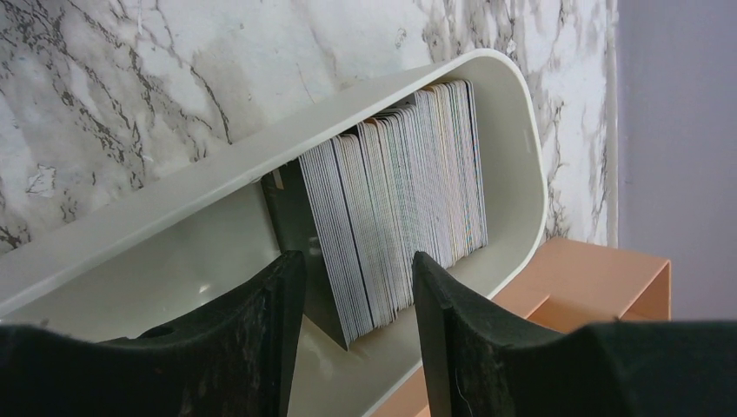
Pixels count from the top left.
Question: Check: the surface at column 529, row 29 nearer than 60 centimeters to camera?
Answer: yes

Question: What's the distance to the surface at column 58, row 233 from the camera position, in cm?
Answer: Looks like 13.6 centimeters.

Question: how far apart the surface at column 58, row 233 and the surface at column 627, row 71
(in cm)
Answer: About 46.8 centimeters apart.

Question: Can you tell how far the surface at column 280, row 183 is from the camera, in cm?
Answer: 15.4 centimeters.

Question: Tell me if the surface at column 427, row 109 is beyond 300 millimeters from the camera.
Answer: no

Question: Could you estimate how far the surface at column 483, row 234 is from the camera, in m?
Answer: About 0.197 meters from the camera.

